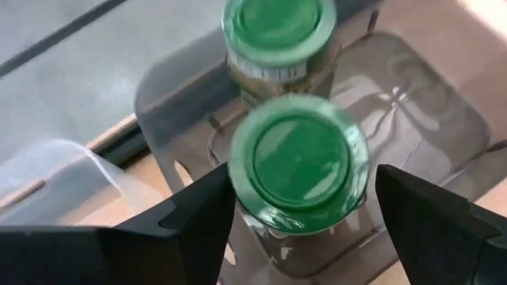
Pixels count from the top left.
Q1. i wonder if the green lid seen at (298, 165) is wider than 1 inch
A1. yes

